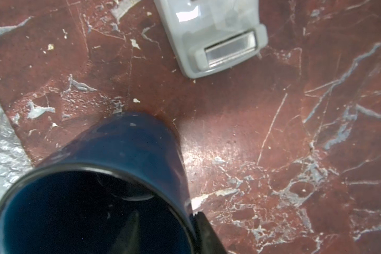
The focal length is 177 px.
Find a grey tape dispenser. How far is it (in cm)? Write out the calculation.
Pixel: (215, 19)
Opposite edges: (162, 22), (258, 10)
Size in pixels = √((258 - 162)² + (22 - 10)²) = 97 px
Actual size ≈ 5.5 cm
Depth = focal length · actual size / size in pixels = 177 · 5.5 / 97 = 10.0 cm
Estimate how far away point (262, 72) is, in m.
0.136
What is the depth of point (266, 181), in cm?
16.2
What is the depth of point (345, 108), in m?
0.141
